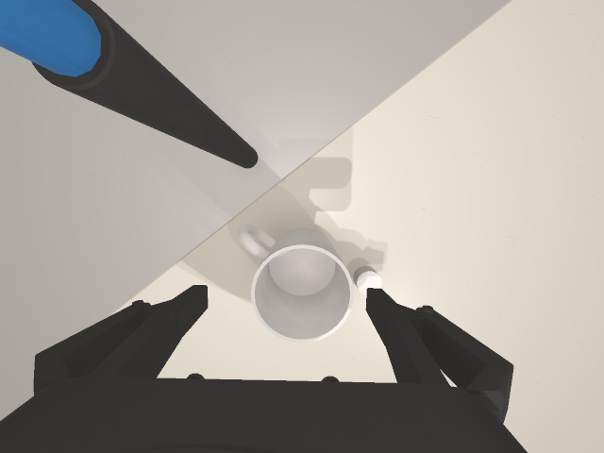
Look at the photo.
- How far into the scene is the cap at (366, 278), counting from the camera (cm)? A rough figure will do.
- 27 centimeters
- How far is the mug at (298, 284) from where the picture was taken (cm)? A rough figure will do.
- 29 centimeters
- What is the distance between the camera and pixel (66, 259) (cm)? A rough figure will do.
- 107 centimeters
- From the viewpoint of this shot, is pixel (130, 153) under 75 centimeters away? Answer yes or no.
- no
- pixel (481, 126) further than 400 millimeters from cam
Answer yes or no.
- no
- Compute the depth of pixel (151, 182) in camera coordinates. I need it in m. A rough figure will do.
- 1.02 meters
